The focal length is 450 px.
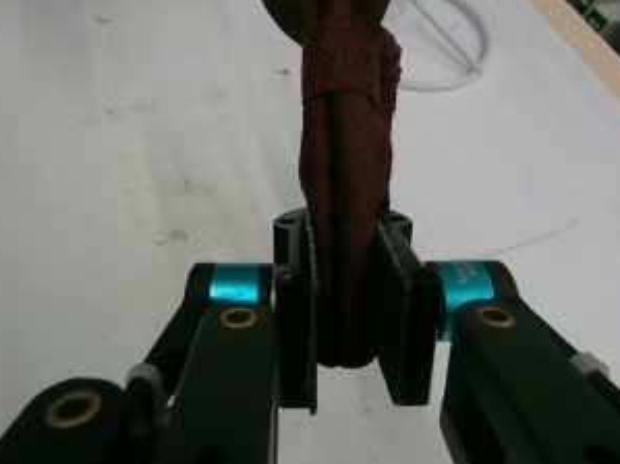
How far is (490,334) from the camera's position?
6.6 cm

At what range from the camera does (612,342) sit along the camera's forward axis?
24.3cm

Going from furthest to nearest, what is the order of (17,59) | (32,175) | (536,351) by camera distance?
1. (17,59)
2. (32,175)
3. (536,351)

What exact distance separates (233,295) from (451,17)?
0.377 metres

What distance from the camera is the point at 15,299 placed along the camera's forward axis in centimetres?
20.7

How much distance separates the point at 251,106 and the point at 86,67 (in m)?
0.113

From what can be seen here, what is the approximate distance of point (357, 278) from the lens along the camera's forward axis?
88 mm

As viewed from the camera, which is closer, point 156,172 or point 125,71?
point 156,172

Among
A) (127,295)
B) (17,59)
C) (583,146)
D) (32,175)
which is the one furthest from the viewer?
(583,146)

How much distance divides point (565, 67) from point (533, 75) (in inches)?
1.30

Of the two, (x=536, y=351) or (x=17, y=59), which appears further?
(x=17, y=59)

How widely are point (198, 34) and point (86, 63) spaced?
8.0 centimetres

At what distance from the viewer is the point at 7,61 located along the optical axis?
282 millimetres

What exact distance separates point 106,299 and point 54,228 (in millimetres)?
50

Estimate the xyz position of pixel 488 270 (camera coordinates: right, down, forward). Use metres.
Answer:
(0.032, 0.007, 0.082)

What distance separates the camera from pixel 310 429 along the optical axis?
19.8 cm

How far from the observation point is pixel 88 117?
0.268 meters

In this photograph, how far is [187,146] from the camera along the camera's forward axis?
0.267 meters

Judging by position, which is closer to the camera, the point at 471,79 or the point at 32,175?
the point at 32,175

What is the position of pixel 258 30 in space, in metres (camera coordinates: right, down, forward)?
(-0.039, -0.151, 0.333)

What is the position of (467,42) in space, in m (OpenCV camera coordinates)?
(0.125, -0.152, 0.362)

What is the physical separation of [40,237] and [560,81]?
37.5 cm

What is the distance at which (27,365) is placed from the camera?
193mm
